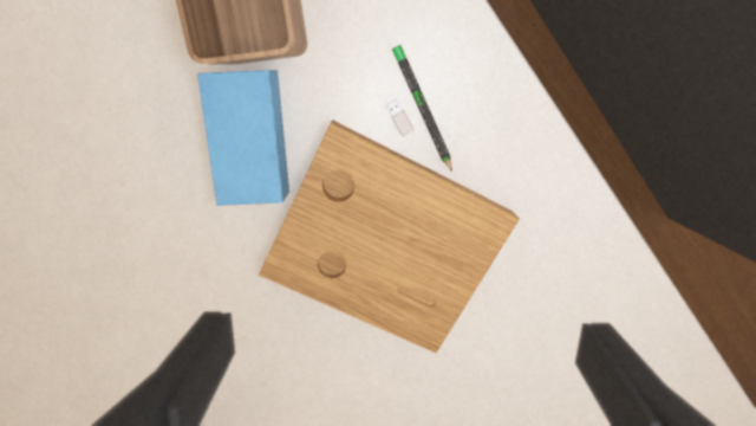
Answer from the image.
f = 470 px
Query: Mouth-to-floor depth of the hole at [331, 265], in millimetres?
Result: 9 mm
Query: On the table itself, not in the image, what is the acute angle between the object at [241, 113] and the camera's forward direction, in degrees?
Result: 1°
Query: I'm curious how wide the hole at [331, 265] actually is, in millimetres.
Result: 29 mm
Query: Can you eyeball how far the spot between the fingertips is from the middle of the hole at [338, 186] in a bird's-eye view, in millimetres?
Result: 55 mm
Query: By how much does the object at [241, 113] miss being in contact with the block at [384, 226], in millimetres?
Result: 7 mm
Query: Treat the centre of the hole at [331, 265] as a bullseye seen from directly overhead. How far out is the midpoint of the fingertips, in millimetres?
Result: 128 mm
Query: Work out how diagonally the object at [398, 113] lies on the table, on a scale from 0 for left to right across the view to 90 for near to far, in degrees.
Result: 60°
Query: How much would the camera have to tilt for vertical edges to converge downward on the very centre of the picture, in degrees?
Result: 17°
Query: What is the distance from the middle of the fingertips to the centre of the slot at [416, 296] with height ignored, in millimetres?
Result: 159 mm
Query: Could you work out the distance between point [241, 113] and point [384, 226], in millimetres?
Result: 167 mm
